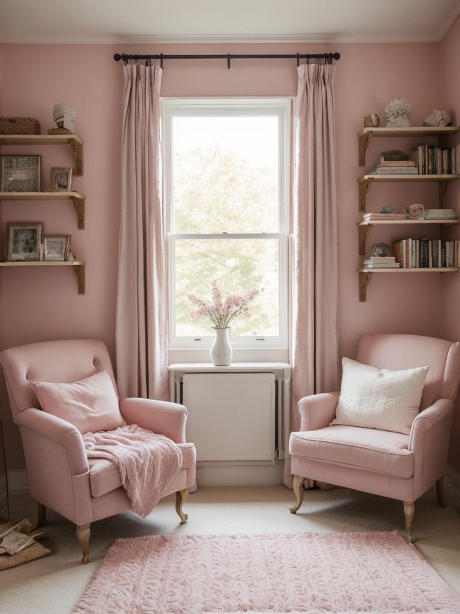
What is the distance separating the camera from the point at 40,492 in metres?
2.61

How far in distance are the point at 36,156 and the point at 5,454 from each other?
190 cm

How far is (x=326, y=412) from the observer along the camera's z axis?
300 centimetres

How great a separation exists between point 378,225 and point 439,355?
0.94 metres

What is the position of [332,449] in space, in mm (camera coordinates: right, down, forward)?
(526, 728, 2654)

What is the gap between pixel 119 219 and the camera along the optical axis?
10.8ft

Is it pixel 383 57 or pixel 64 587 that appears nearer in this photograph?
pixel 64 587

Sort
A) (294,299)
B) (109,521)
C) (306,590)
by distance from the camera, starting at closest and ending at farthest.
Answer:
(306,590)
(109,521)
(294,299)

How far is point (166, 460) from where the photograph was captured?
2.58 m

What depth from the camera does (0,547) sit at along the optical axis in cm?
244

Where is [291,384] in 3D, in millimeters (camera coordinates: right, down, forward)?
(392, 495, 3312)

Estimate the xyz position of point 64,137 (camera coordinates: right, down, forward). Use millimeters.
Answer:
(-974, -999, 3062)

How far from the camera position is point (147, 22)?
122 inches

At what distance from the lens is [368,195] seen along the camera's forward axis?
337 cm

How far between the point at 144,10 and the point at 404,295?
2.35 m

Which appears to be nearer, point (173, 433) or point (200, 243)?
point (173, 433)

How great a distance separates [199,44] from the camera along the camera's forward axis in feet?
10.9

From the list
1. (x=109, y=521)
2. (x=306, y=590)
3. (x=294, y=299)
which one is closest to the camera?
(x=306, y=590)

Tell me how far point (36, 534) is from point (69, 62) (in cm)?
278

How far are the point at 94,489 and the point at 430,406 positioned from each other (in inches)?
69.2

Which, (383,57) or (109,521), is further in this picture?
(383,57)

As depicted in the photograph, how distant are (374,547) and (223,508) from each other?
2.86ft

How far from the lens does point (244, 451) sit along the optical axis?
3.24m
